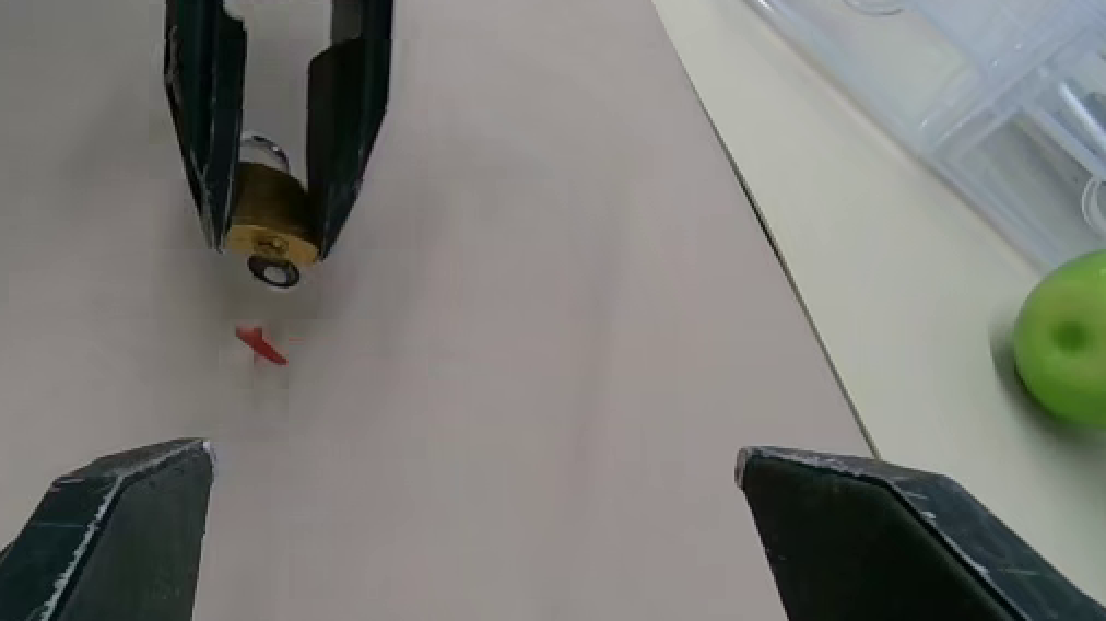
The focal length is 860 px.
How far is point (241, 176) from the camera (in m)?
0.20
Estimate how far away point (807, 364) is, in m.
0.32
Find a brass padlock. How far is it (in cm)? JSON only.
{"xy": [269, 228], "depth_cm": 20.1}
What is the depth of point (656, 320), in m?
0.29
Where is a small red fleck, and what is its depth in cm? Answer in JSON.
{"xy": [250, 335], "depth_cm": 22.7}
